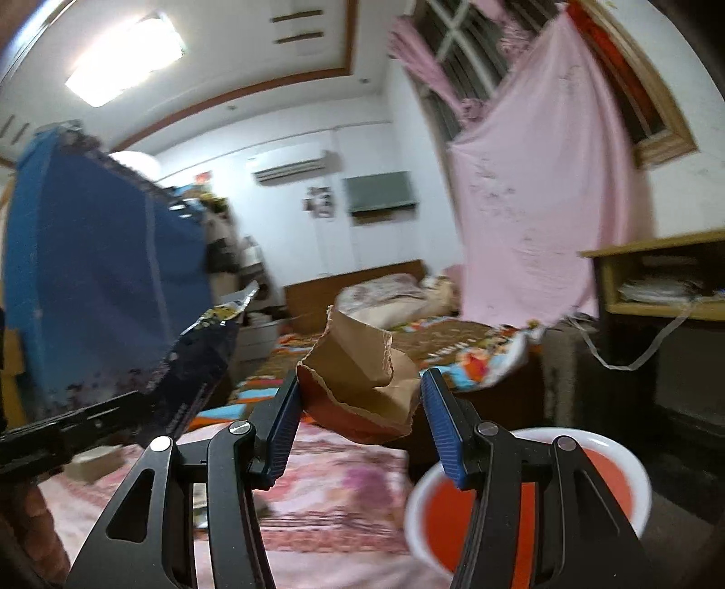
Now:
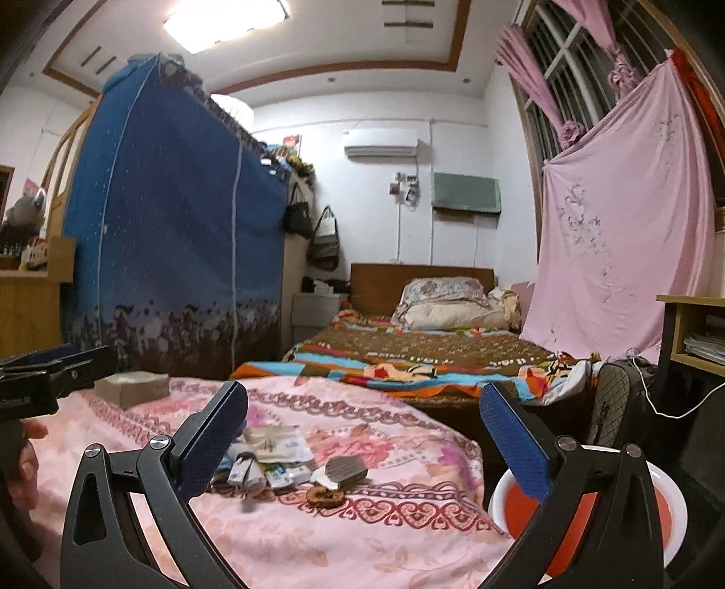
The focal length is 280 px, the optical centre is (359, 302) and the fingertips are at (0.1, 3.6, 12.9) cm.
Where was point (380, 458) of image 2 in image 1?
[287, 489]
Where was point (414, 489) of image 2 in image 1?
[308, 516]
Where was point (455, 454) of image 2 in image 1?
[363, 473]
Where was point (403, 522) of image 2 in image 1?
[292, 548]
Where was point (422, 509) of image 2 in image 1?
[311, 535]
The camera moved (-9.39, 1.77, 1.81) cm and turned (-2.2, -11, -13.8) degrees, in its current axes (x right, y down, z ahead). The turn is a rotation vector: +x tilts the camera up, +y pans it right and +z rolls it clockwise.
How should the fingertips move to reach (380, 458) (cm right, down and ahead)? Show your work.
Same point in image 1: (287, 489)
Lens distortion: too large to triangulate
Depth ≈ 24.5 cm
Right of the camera ≈ 2.0 cm
Down from the camera ≈ 15.4 cm
Offset = (right, down, depth) - fingertips = (2.0, 15.4, 24.5) - (0.1, 3.6, 12.9) = (1.9, 11.8, 11.6) cm
If I closed now, would that point be between the fingertips? no
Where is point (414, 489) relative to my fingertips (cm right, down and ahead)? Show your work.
Same point in image 1: (308, 516)
Lens distortion: too large to triangulate
Depth ≈ 18.5 cm
Right of the camera ≈ 4.4 cm
Down from the camera ≈ 15.0 cm
Offset = (right, down, depth) - fingertips = (4.4, 15.0, 18.5) - (0.1, 3.6, 12.9) = (4.3, 11.4, 5.6) cm
If I closed now, would that point be between the fingertips? no
